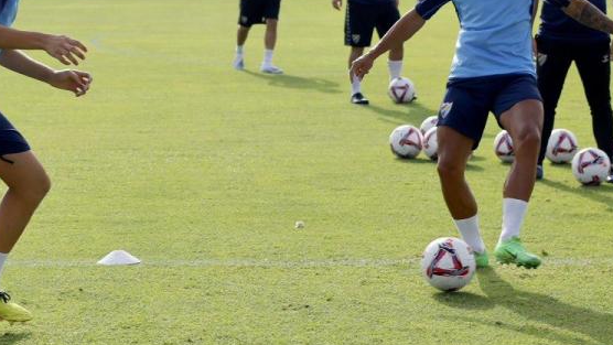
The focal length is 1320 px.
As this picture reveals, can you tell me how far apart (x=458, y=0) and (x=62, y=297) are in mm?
2878

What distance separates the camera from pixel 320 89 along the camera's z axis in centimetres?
1685

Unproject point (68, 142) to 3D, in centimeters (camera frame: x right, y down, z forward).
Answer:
(-226, -28, 1278)

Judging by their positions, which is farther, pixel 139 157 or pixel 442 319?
pixel 139 157

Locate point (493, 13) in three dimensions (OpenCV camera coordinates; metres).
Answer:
(1.10, -0.94, 7.75)

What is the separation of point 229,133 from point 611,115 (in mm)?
4210

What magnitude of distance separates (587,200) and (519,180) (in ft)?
7.96

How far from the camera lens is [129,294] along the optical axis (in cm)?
717

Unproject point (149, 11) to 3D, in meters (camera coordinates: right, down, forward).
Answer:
(-3.51, -3.61, 29.91)

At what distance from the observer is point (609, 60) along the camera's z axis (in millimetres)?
10471

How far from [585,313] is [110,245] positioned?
3.21 meters

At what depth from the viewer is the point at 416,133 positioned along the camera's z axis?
11.7 metres

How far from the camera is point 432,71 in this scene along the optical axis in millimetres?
18678

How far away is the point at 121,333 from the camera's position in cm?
642

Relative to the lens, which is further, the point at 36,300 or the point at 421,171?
the point at 421,171

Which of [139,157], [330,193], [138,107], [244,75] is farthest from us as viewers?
[244,75]

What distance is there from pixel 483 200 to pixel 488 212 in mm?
444

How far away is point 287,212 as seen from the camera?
30.8 feet

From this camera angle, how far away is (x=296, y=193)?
1009 centimetres

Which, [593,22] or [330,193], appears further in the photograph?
[330,193]

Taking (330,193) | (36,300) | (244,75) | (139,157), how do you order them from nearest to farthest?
(36,300)
(330,193)
(139,157)
(244,75)

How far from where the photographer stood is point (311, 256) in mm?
8044

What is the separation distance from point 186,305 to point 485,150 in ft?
19.1
